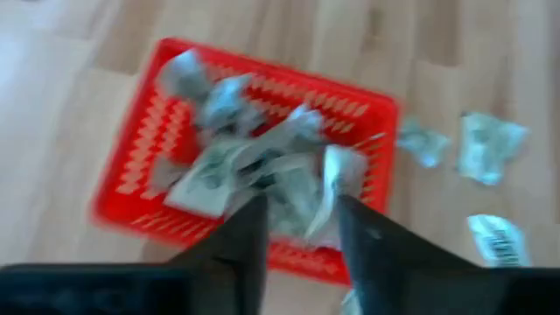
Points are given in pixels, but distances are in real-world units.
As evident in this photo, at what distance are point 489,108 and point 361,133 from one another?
13.3 centimetres

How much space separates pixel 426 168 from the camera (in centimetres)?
22.6

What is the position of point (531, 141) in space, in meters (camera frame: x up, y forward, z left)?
(0.016, 0.241, -0.215)

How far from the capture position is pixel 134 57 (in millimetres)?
225

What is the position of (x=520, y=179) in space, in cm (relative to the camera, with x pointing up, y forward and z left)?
(-1.6, 23.1, -19.7)

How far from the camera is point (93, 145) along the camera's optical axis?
20.6 centimetres

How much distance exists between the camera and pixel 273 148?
0.603ft

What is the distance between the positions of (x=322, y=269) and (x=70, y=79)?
230 millimetres

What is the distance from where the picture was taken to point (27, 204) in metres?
0.191

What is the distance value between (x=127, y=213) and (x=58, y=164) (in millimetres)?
92

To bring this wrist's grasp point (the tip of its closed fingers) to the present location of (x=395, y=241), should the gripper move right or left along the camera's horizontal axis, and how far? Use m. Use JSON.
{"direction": "right", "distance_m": 0.018}

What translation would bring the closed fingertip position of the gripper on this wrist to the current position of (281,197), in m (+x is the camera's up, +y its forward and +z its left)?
(-0.005, 0.072, 0.011)

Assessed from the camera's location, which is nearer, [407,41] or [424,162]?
[424,162]

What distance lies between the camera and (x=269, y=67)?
0.571 ft

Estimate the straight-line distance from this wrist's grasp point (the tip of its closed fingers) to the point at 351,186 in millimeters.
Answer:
71

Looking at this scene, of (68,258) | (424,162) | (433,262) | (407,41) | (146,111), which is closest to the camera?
(433,262)

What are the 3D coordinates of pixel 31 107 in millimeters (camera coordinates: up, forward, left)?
(39, 207, 186)

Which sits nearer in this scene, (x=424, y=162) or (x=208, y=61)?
(x=208, y=61)

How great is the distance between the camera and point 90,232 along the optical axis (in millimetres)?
191

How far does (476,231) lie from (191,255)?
0.762 feet

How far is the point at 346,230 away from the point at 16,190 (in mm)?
226

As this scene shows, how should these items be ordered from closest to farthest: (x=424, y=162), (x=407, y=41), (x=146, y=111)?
(x=146, y=111) → (x=424, y=162) → (x=407, y=41)

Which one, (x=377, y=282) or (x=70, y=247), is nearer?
(x=377, y=282)

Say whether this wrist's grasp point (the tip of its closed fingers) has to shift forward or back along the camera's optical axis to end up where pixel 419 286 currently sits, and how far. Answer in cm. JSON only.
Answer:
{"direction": "back", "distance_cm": 5.4}

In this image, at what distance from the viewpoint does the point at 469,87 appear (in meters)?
0.248

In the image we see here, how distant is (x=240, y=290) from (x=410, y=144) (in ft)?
0.663

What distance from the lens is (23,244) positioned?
0.608 ft
